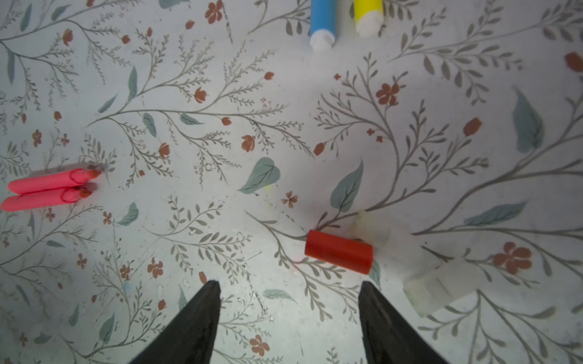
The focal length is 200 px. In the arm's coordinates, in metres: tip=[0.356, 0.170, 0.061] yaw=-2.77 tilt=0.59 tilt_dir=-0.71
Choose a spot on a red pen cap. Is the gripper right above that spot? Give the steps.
Red pen cap: pixel (347, 253)
Spot straight below the gripper: (307, 259)
Error right in the image ≈ 0.026 m
Error up in the image ≈ 0.010 m
Image right, in the arm's axes = (cos(yaw), sin(yaw)) = (cos(-2.77), sin(-2.77)) = (-0.932, -0.363)
Image up, in the arm's axes = (-sin(yaw), cos(yaw)) = (0.363, -0.932)
Move = error right × image right + error up × image up = 0.026 × (-0.932, -0.363) + 0.010 × (0.363, -0.932) = (-0.021, -0.019) m
Target = tip + move = (0.356, 0.170) + (-0.021, -0.019) = (0.335, 0.151) m
Distance to move = √((-0.021)² + (-0.019)²) = 0.028 m
Lined up (within 0.02 m)? 0.028 ≥ 0.02, so no
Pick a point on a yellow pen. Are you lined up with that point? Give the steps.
Yellow pen: pixel (369, 18)
Spot straight below the gripper: (307, 259)
Error right in the image ≈ 0.040 m
Error up in the image ≈ 0.137 m
Image right, in the arm's axes = (cos(yaw), sin(yaw)) = (cos(-2.77), sin(-2.77)) = (-0.932, -0.363)
Image up, in the arm's axes = (-sin(yaw), cos(yaw)) = (0.363, -0.932)
Move = error right × image right + error up × image up = 0.040 × (-0.932, -0.363) + 0.137 × (0.363, -0.932) = (0.012, -0.142) m
Target = tip + move = (0.356, 0.170) + (0.012, -0.142) = (0.368, 0.028) m
Distance to move = √(0.012² + (-0.142)²) = 0.143 m
Lined up (within 0.02 m)? 0.143 ≥ 0.02, so no
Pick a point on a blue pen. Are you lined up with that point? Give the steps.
Blue pen: pixel (322, 18)
Spot straight below the gripper: (307, 259)
Error right in the image ≈ 0.015 m
Error up in the image ≈ 0.141 m
Image right, in the arm's axes = (cos(yaw), sin(yaw)) = (cos(-2.77), sin(-2.77)) = (-0.932, -0.363)
Image up, in the arm's axes = (-sin(yaw), cos(yaw)) = (0.363, -0.932)
Move = error right × image right + error up × image up = 0.015 × (-0.932, -0.363) + 0.141 × (0.363, -0.932) = (0.037, -0.137) m
Target = tip + move = (0.356, 0.170) + (0.037, -0.137) = (0.393, 0.033) m
Distance to move = √(0.037² + (-0.137)²) = 0.142 m
Lined up (within 0.02 m)? 0.142 ≥ 0.02, so no
